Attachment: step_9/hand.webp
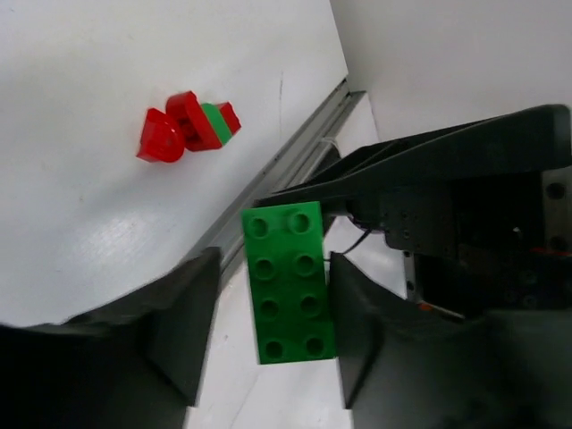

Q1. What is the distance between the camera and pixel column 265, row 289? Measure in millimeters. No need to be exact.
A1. I'd estimate 139 millimeters.

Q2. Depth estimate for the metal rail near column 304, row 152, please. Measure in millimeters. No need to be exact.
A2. Around 564 millimeters.

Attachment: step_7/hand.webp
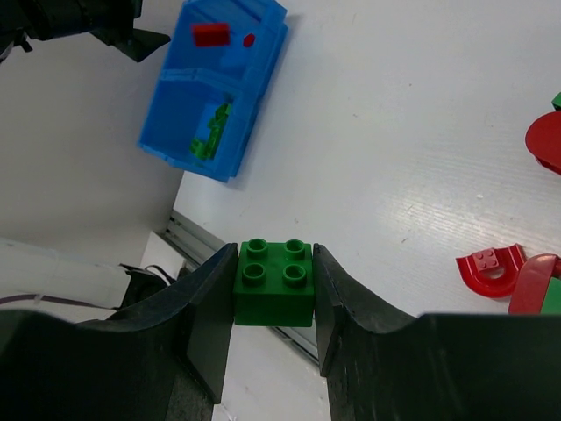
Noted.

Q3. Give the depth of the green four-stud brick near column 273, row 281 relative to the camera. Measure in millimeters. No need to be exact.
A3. It's about 132 millimeters away.

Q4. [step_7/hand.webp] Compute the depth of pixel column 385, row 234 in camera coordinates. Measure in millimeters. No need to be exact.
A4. 375 millimeters or so.

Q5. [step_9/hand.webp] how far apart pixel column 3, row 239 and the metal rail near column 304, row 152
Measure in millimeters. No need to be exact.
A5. Roughly 414 millimeters in a straight line.

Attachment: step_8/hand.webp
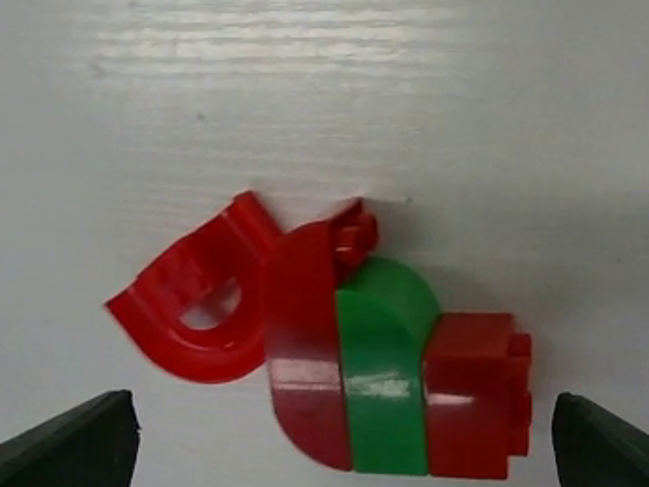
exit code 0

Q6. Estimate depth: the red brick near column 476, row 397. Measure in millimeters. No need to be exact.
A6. It's 161 millimeters away.

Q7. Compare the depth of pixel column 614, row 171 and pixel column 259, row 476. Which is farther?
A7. Pixel column 259, row 476 is the farther one.

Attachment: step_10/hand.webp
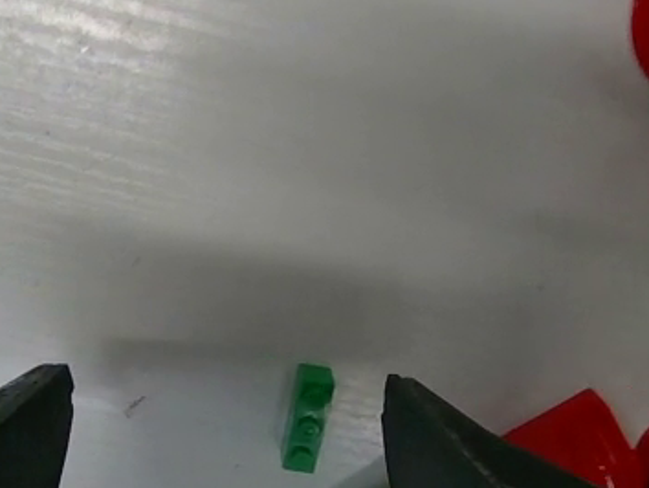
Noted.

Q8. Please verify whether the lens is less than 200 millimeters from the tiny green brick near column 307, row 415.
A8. yep

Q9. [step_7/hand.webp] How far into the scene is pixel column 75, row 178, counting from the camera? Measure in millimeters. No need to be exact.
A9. Looks like 683 millimeters.

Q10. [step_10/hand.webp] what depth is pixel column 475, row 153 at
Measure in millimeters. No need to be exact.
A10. 163 millimeters from the camera.

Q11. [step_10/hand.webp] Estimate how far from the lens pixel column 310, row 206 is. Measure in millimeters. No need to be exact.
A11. About 162 millimeters.

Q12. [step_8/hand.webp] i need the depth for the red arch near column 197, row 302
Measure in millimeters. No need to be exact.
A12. Roughly 197 millimeters.

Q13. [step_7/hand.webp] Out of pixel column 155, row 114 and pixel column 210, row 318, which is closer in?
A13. Pixel column 210, row 318 sits closer.

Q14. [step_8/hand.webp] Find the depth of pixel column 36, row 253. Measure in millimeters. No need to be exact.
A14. 226 millimeters from the camera.

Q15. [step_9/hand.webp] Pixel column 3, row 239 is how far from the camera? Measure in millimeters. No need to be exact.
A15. Looks like 235 millimeters.

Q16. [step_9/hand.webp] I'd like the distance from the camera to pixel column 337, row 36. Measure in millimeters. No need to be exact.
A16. I'd estimate 632 millimeters.

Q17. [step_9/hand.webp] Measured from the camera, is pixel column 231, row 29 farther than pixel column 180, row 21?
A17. yep

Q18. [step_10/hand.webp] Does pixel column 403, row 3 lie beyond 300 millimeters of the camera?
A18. nope

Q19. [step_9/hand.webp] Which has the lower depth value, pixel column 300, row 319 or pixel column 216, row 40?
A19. Pixel column 300, row 319 is closer to the camera.

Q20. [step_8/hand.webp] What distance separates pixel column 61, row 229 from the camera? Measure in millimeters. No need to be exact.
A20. Looks like 221 millimeters.

